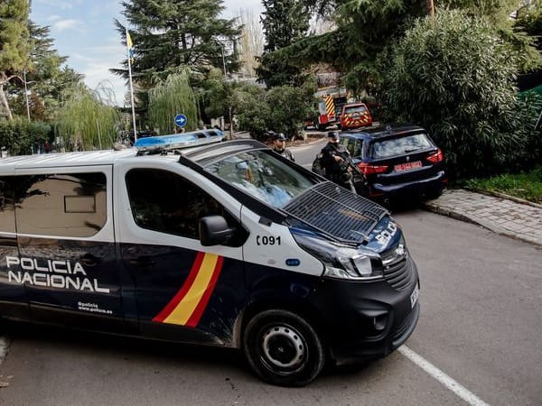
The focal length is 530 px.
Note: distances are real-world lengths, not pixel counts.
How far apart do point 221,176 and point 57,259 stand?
178 cm

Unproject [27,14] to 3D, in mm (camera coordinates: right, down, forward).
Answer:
(-21062, -16311, 44983)

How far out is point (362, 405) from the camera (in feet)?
12.5

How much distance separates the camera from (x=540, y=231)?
8.44 m

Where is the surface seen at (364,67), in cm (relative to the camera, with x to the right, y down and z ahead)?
(321, -469, 1864)

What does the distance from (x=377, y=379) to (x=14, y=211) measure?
3.63 m

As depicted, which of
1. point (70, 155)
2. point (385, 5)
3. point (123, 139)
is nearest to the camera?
point (70, 155)

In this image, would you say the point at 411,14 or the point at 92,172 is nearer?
the point at 92,172

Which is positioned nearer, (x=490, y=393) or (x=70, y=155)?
(x=490, y=393)

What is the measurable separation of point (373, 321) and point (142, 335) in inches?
78.1

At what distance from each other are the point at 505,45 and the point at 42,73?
54006 millimetres

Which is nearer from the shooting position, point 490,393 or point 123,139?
point 490,393

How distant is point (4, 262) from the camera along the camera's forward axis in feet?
16.7

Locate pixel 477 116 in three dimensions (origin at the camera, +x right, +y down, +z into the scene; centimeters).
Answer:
(438, -183, 1163)

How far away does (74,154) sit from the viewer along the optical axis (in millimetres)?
5478

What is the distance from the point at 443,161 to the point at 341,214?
249 inches

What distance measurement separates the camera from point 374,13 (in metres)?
17.1

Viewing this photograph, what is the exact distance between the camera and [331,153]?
8.91 meters

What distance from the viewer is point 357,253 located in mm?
3962

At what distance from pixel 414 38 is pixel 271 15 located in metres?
33.4

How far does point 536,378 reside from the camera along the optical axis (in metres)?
4.03

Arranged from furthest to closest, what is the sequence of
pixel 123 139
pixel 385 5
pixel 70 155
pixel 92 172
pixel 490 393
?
1. pixel 123 139
2. pixel 385 5
3. pixel 70 155
4. pixel 92 172
5. pixel 490 393

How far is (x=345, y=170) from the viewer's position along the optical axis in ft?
28.8
